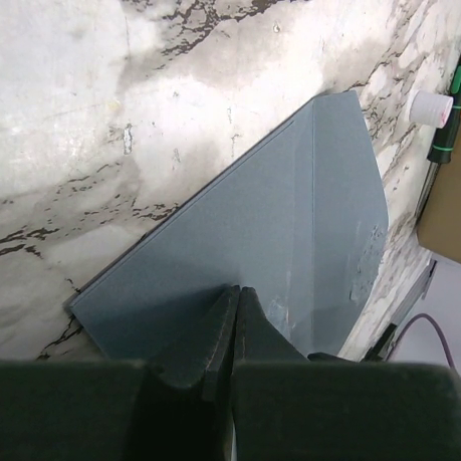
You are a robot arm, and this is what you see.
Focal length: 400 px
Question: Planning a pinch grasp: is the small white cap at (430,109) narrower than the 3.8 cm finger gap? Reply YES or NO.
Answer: YES

